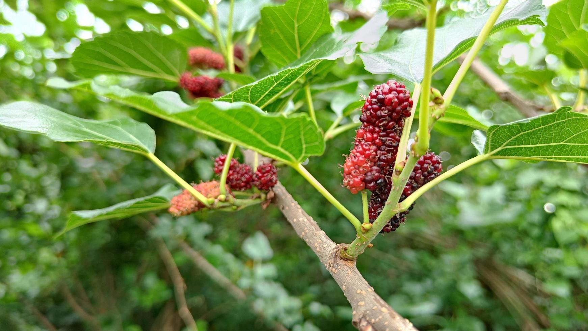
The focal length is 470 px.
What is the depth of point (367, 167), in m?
0.12
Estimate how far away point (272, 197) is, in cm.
16.5
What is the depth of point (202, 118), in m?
0.10
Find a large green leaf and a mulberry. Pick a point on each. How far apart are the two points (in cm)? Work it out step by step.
Large green leaf: at (221, 120), depth ≈ 9.7 cm
Mulberry: at (377, 137), depth ≈ 11.6 cm
Gap in the image plane ≈ 3.5 cm
Depth gap = 11.6 - 9.7 = 1.9 cm
Total distance = sqrt(gap in the image plane^2 + depth gap^2) = sqrt(3.5^2 + 1.9^2) = 4.0 cm
